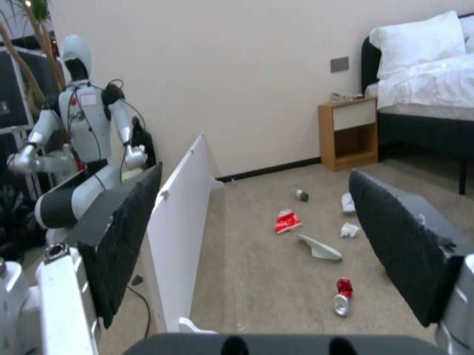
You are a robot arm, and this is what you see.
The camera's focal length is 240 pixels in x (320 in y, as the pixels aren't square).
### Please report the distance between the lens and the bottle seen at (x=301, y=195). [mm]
1707

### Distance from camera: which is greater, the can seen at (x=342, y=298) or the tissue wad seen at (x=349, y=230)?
tissue wad

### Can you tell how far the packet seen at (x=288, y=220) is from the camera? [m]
1.426

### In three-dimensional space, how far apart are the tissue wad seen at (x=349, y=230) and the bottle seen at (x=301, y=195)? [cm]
48.9

